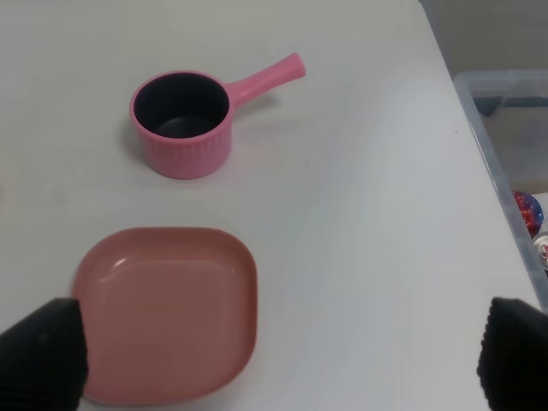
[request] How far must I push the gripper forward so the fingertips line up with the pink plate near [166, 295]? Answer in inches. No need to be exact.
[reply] 10
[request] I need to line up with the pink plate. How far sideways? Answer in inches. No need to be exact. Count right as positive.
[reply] -3
